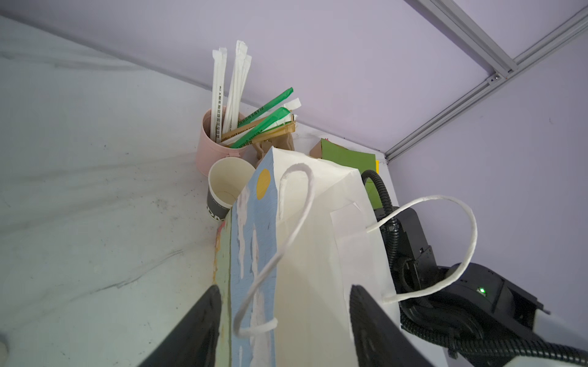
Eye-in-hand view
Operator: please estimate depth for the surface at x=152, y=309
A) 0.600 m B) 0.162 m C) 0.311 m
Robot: C
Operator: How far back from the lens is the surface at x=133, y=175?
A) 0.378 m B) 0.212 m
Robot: A
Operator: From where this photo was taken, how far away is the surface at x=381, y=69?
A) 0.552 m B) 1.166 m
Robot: A
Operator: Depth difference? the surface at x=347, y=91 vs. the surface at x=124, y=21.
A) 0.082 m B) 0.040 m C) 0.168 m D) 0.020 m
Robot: C
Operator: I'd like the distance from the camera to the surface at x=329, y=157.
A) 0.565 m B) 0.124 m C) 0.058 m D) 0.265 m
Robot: A
